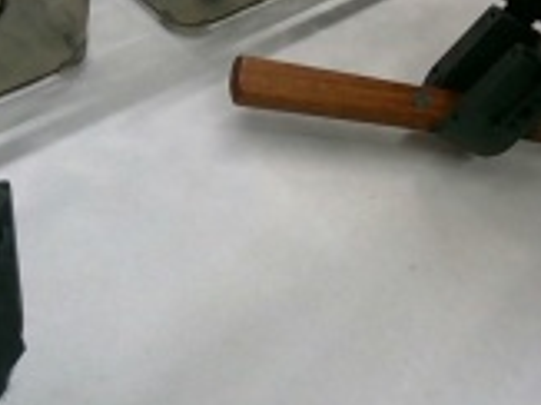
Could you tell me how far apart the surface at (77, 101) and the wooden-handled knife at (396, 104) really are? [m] 0.104
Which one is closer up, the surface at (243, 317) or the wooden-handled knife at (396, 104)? surface at (243, 317)
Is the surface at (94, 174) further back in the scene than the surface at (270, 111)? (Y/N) N.
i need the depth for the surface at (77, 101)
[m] 0.231
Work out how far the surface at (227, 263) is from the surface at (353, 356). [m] 0.043
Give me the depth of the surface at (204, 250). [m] 0.206
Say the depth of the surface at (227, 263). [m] 0.205
